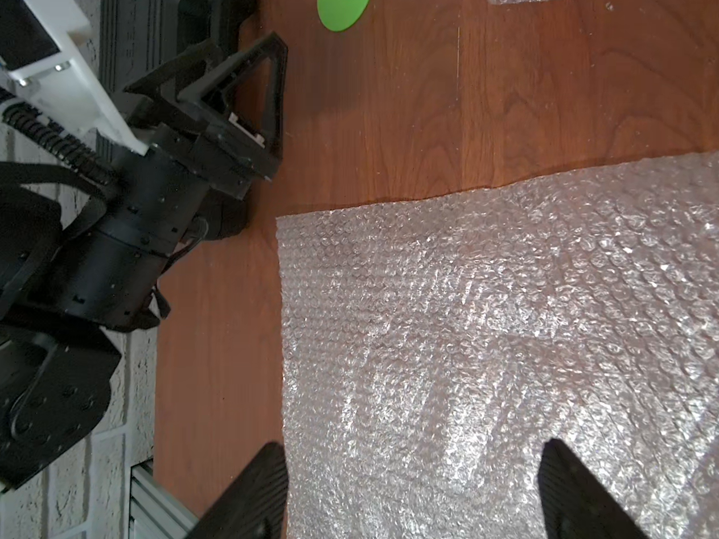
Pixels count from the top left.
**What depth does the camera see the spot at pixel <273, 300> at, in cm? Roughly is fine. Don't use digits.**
Forty-two centimetres.

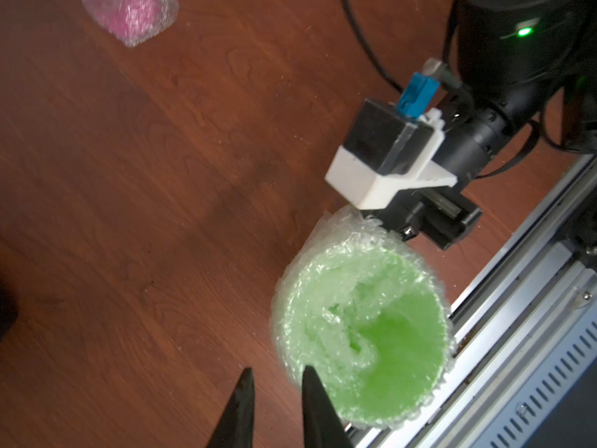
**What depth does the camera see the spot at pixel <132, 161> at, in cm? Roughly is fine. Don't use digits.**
Thirty centimetres.

